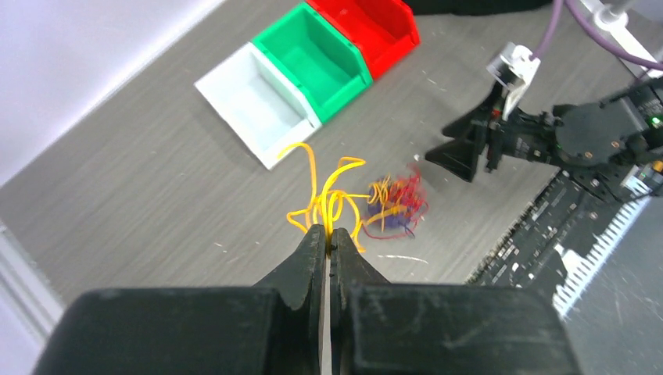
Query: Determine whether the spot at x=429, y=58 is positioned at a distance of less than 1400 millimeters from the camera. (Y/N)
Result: Y
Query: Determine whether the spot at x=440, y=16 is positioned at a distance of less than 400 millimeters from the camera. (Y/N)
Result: N
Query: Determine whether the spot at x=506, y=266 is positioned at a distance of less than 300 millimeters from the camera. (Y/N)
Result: N
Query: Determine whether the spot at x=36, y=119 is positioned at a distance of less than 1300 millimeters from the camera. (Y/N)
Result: Y
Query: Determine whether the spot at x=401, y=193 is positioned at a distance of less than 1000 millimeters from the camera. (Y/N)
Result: Y
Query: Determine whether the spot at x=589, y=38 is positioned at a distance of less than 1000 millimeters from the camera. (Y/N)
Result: Y
